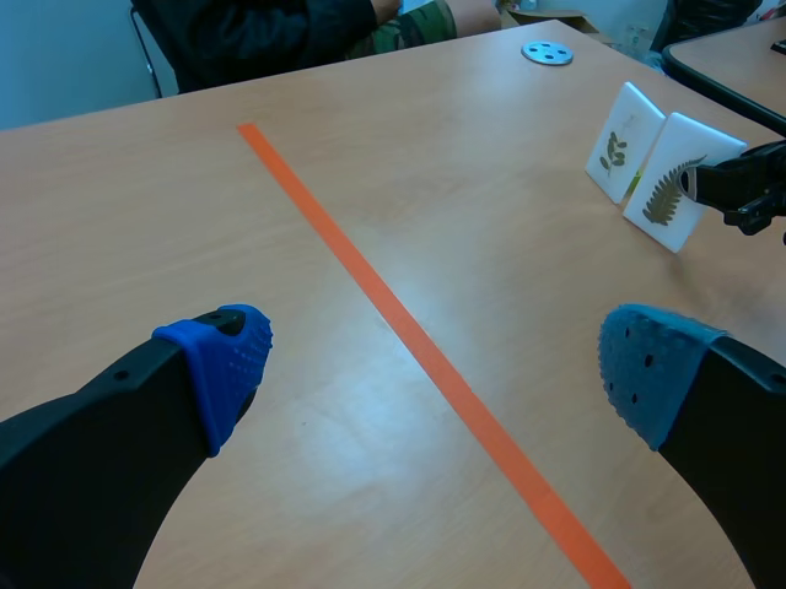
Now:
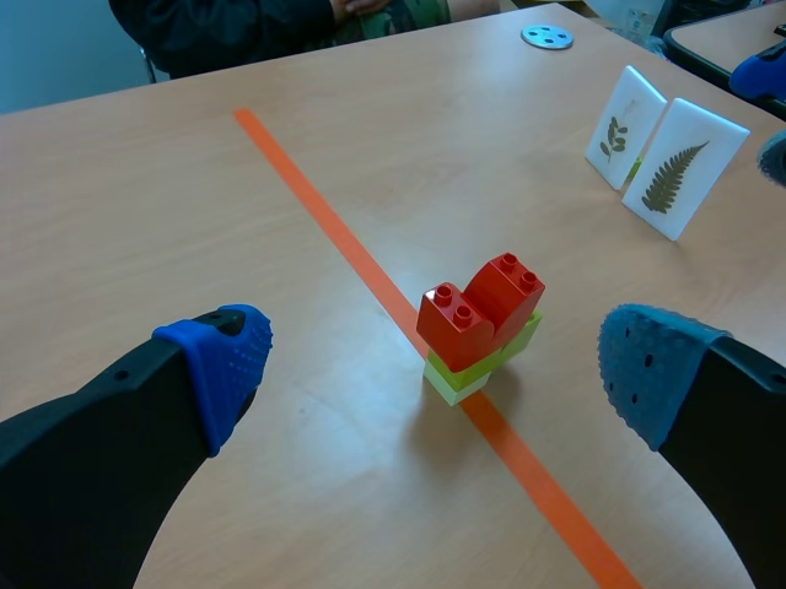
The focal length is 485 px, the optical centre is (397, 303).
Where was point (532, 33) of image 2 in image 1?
[532, 49]
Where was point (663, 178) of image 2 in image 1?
[663, 191]
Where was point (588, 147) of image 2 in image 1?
[589, 162]
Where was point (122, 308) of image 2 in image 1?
[126, 320]
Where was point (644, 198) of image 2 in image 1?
[644, 211]
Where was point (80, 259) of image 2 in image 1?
[86, 272]
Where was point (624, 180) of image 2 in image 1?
[624, 194]
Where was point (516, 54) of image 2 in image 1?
[517, 70]
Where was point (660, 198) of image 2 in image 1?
[660, 210]
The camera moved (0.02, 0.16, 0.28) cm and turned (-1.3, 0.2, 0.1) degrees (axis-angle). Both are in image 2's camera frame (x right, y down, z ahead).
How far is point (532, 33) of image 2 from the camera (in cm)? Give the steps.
In image 1: (532, 49)
Lens distortion: small
Without the rotation = (532, 49) rotated by (1.3, -0.2, -0.1) degrees = (531, 35)
Disparity in y = 35 - 33 = 2 px, too small to triangulate
Depth ≈ 68.1 cm
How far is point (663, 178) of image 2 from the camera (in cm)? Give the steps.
In image 1: (663, 191)
Lens distortion: small
Without the rotation = (663, 191) rotated by (1.3, -0.2, -0.1) degrees = (662, 179)
Disparity in x = 662 - 663 = -1 px, too small to triangulate
Depth ≈ 42.3 cm
